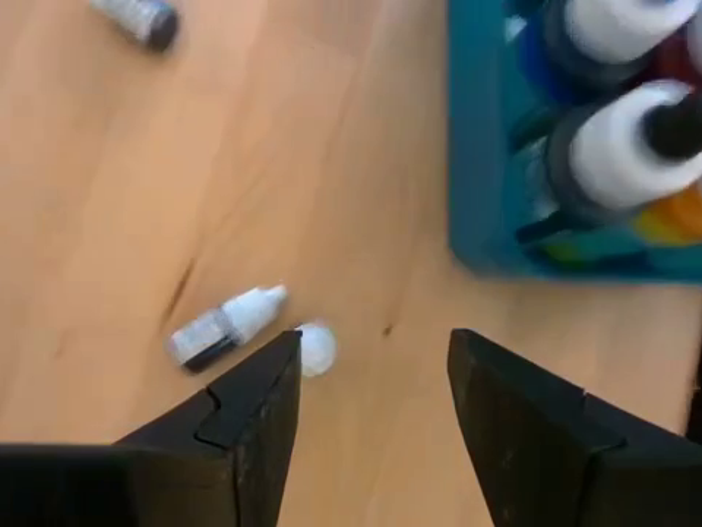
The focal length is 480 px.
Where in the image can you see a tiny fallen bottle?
(224, 325)

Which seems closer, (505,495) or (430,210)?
(505,495)

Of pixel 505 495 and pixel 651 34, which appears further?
pixel 651 34

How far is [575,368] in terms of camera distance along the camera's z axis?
22.8 centimetres

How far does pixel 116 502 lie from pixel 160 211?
18.0 cm

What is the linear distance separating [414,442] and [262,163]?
14.0 centimetres

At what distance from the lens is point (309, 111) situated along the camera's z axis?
0.22m

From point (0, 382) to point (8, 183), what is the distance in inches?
3.19

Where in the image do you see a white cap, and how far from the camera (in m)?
(318, 350), 0.196 m

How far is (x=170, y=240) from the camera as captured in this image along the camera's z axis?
19.7cm

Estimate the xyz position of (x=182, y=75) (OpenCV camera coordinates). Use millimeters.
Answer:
(-76, -85, 209)

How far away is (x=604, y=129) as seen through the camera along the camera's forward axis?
14.1 cm

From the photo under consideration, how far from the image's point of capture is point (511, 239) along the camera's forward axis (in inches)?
6.72

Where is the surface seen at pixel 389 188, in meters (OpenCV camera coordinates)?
(0.017, -0.035, 0.221)

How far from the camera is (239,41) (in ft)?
0.71

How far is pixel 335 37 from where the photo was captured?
0.23 m

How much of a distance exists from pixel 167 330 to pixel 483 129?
150 millimetres

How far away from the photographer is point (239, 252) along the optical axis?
0.20 meters

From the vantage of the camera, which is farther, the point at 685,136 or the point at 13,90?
the point at 13,90
